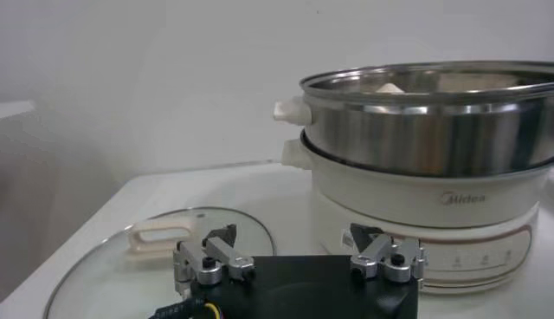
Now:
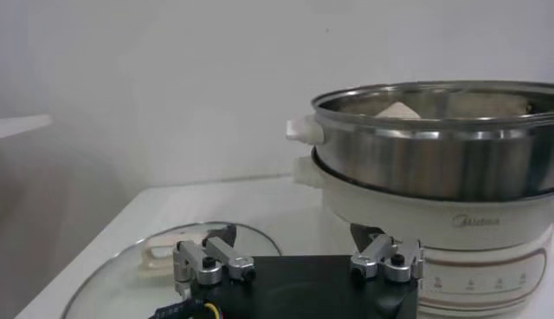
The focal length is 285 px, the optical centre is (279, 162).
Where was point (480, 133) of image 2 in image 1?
[469, 107]
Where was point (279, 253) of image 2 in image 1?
[270, 239]
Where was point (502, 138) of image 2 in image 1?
[490, 112]
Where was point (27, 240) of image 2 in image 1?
[14, 230]
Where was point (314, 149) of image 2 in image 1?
[303, 132]
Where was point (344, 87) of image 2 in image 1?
[334, 69]
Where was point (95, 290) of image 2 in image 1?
[82, 276]
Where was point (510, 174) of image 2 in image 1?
[497, 149]
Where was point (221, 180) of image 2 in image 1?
[211, 167]
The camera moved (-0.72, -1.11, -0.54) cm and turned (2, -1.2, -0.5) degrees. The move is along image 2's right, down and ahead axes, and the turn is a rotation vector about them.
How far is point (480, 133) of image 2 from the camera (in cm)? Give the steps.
Match in image 1: (469, 107)
Lens distortion: small
Corrected for the turn = (469, 107) rotated by (-2, 1.2, 0.5) degrees = (477, 118)
Parallax in y = 118 − 133 = -15 px
Pixels from centre = 118 − 162 = -44 px
Depth = (focal length × move down − pixels from centre × move ahead) ÷ parallax = (285 × (-1.11) − (-44) × (-0.54)) ÷ (-15) = (-316.35 − 23.76) ÷ (-15) = -340.11 ÷ (-15) = 22.7 cm
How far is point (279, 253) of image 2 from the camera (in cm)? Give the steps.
Match in image 1: (270, 239)
Lens distortion: small
Corrected for the turn = (270, 239) rotated by (-2, 1.2, 0.5) degrees = (275, 250)
Parallax in x = 275 − 279 = -4 px, too small to triangulate
Depth ≈ 42.4 cm
